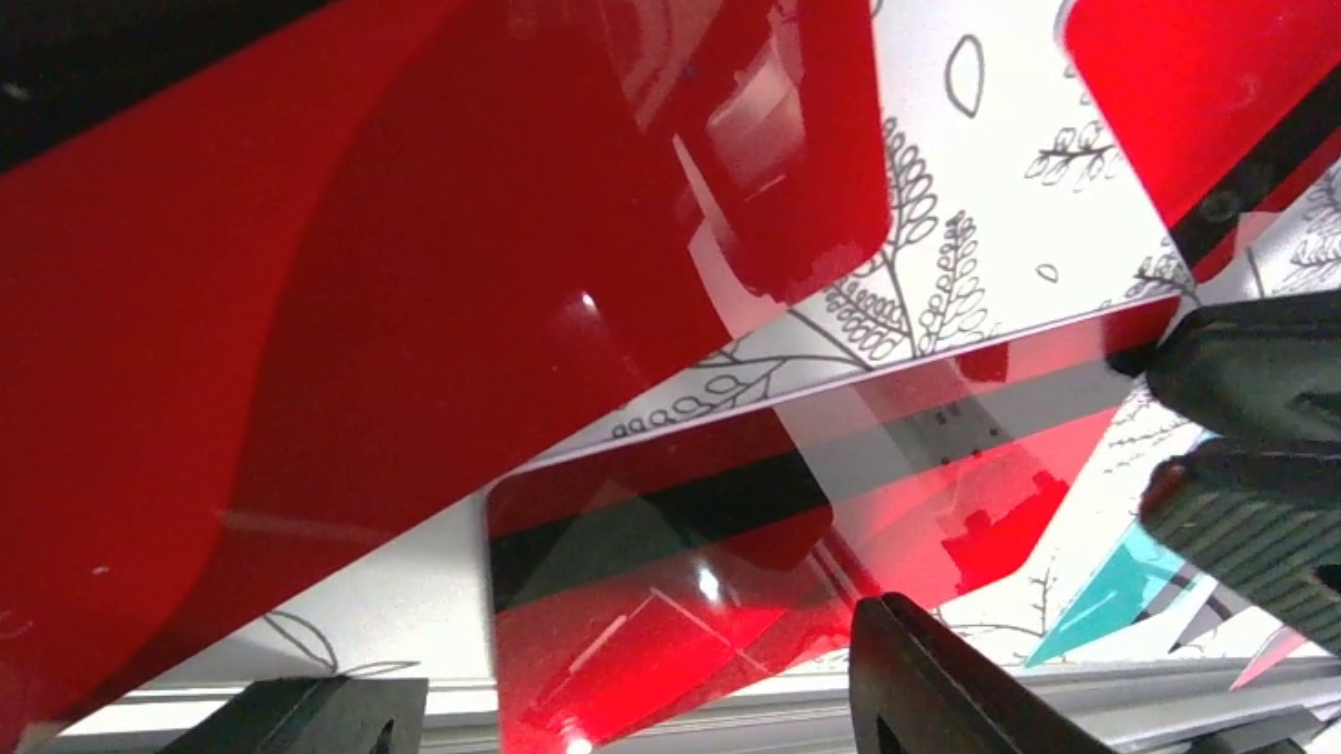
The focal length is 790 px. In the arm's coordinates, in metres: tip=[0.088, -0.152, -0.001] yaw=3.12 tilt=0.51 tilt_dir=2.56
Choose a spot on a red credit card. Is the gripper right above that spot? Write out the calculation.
Red credit card: at (1227, 13)
Where the gripper would land: (641, 632)
Gap right in the image ≈ 0.053 m
Gap up in the image ≈ 0.066 m
Image right, in the arm's axes = (cos(yaw), sin(yaw)) = (cos(3.12), sin(3.12)) = (-1.000, 0.022)
Image up, in the arm's axes = (-sin(yaw), cos(yaw)) = (-0.022, -1.000)
Move = gap right × image right + gap up × image up = 0.053 × (-1.000, 0.022) + 0.066 × (-0.022, -1.000) = (-0.054, -0.065) m
Target = tip + move = (0.088, -0.152) + (-0.054, -0.065) = (0.034, -0.217) m
Distance to move = √((-0.054)² + (-0.065)²) = 0.085 m
Lined up (within 0.02 m)? 0.085 ≥ 0.02, so no
